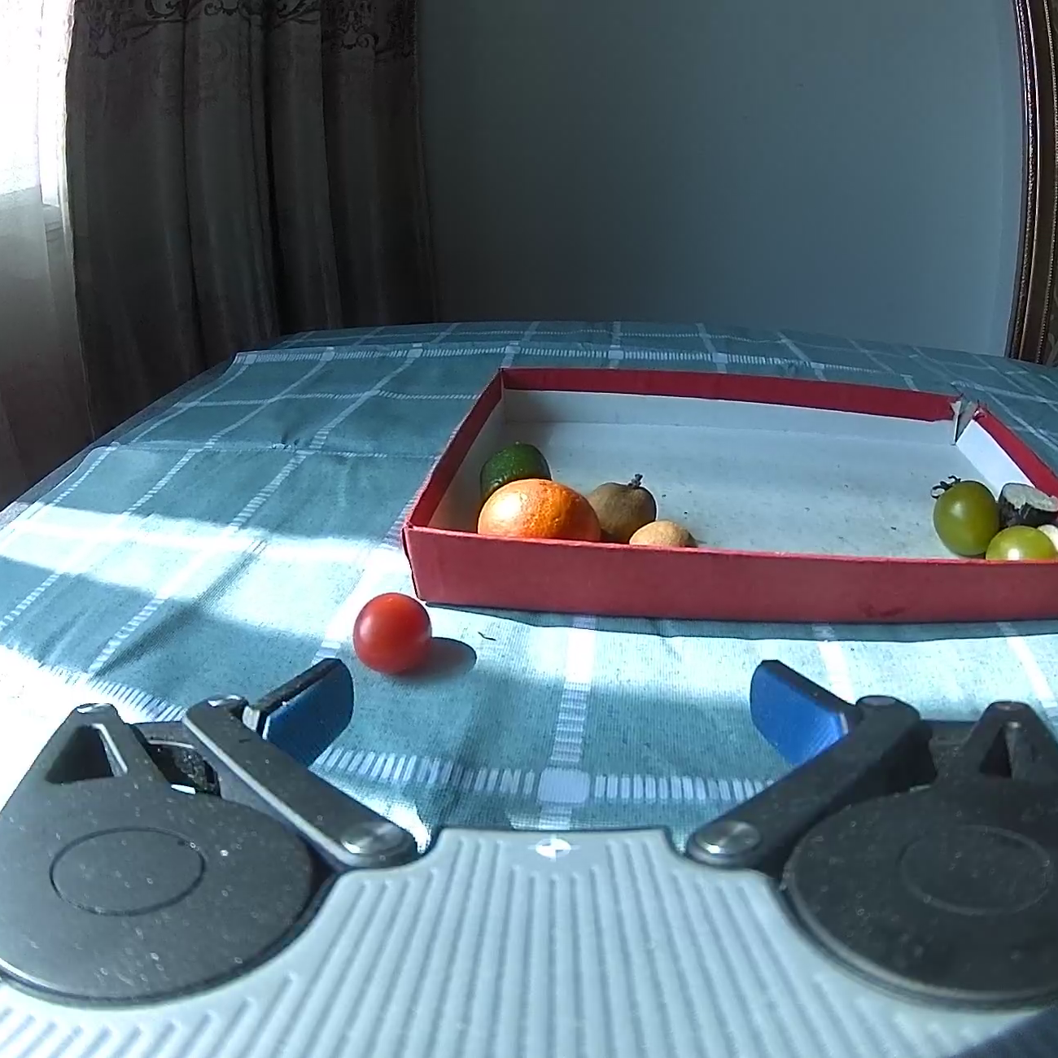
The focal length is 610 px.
If you read the photo like a line of English text, does the shallow red box at pixel (762, 580) come after or before the middle?
after
Which way does the shallow red box at pixel (762, 580) travel if it's shoved outward, away from the photo's middle, left or right?
right
